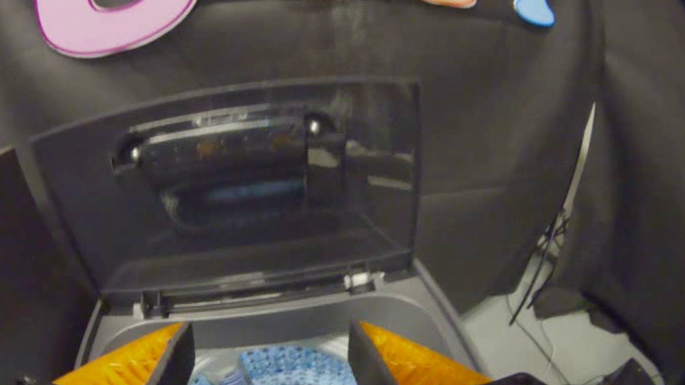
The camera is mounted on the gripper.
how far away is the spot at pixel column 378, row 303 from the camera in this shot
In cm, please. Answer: 32 cm.
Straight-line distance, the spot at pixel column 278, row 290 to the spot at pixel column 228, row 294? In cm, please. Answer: 5 cm.
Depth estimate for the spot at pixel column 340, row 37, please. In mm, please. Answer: 414 mm.
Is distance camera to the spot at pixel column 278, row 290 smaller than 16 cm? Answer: No.
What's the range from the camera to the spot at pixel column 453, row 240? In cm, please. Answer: 68 cm.
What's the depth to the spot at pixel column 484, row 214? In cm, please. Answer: 68 cm.
